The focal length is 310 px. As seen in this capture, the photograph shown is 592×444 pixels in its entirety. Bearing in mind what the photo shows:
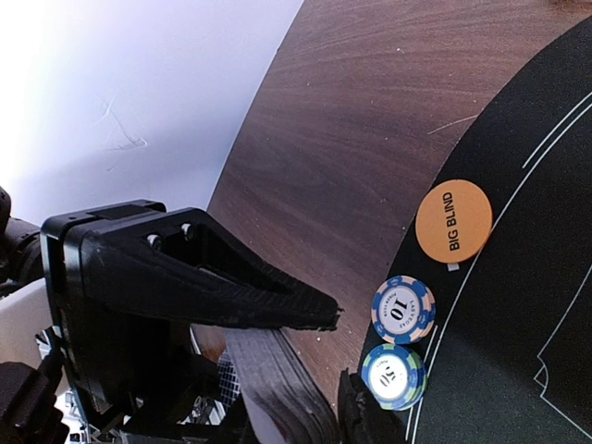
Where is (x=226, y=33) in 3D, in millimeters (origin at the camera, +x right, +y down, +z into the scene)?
(-122, -305, 443)

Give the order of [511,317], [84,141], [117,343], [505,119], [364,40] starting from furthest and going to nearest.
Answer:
[84,141] > [364,40] > [505,119] > [511,317] > [117,343]

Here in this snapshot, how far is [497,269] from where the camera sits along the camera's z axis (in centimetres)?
13.8

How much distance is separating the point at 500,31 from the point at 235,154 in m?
0.381

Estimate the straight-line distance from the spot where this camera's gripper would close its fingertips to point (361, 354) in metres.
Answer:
0.111

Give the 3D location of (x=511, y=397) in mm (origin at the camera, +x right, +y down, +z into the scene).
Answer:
(101, 85, 111)

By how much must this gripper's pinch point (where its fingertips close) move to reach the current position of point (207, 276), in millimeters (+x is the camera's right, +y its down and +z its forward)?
(-30, -37, 0)

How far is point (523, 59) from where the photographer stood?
0.477 feet

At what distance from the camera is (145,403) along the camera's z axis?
0.352ft

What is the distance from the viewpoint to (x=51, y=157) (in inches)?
15.96

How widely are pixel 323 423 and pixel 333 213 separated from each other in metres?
0.192

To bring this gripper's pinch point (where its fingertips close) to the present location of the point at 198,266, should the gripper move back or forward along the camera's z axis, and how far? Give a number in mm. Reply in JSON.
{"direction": "forward", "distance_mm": 32}

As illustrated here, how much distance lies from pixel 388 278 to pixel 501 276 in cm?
7.3

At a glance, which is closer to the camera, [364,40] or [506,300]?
[506,300]

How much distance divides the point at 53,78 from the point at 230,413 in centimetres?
53.9

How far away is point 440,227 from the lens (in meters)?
0.167

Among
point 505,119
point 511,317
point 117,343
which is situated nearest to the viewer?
point 117,343

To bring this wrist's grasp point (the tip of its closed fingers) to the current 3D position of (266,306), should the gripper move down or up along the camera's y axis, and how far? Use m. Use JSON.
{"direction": "up", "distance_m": 0.029}

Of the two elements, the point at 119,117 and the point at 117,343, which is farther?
the point at 119,117

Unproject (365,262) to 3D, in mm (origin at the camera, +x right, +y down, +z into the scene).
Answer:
(45, 29, 214)

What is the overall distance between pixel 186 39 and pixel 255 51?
4.63 inches

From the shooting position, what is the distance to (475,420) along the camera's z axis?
4.72 inches

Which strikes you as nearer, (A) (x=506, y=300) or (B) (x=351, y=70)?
(A) (x=506, y=300)

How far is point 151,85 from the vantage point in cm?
43.2

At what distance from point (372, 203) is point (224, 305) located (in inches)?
6.28

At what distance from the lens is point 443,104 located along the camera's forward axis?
19.1 cm

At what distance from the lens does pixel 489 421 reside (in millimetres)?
114
